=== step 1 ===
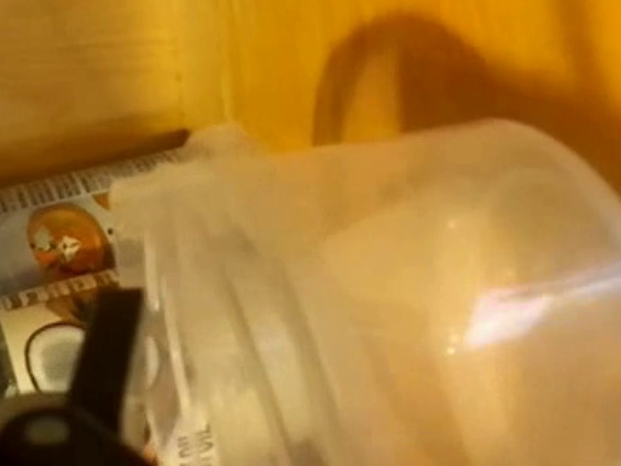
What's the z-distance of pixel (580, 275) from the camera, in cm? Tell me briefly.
Approximately 15.8 centimetres.

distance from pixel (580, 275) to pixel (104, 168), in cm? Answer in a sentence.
It comes to 27.2 centimetres.

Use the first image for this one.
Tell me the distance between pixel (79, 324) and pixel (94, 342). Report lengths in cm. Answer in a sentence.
The distance is about 19.1 centimetres.

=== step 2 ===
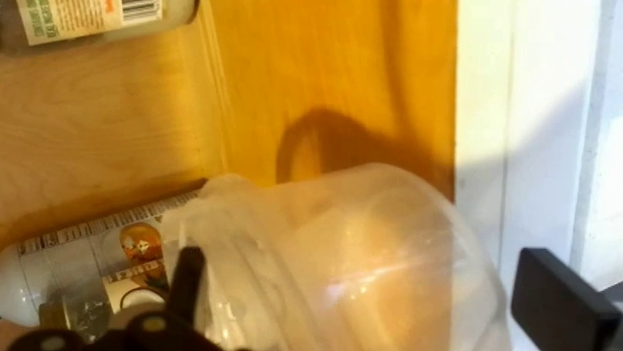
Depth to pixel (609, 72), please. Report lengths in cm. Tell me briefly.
About 64.7 centimetres from the camera.

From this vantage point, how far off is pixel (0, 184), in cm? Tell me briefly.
Close to 36.3 centimetres.

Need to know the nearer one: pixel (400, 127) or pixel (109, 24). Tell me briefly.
pixel (400, 127)

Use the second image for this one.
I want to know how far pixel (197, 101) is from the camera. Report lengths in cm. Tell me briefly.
Looks like 39.6 centimetres.

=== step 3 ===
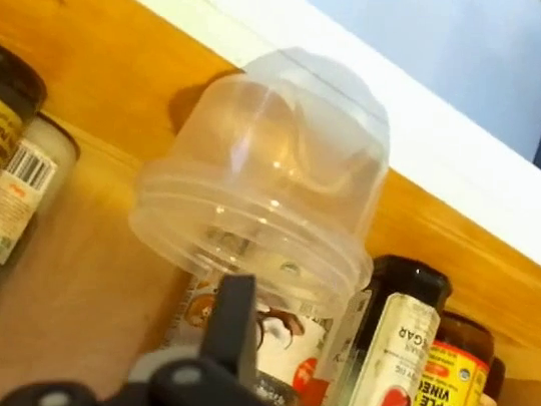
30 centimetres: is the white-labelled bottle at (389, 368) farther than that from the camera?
yes

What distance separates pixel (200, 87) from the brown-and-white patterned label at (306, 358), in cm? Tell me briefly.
About 20.3 centimetres apart.

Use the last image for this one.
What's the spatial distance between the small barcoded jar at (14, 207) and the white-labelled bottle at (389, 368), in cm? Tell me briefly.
Roughly 25.7 centimetres.

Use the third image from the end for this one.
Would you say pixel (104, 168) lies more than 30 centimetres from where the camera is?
yes

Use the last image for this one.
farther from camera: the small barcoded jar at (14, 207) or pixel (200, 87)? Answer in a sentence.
I'd go with the small barcoded jar at (14, 207).

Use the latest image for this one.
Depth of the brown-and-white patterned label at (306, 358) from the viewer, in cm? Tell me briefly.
About 47.9 centimetres from the camera.

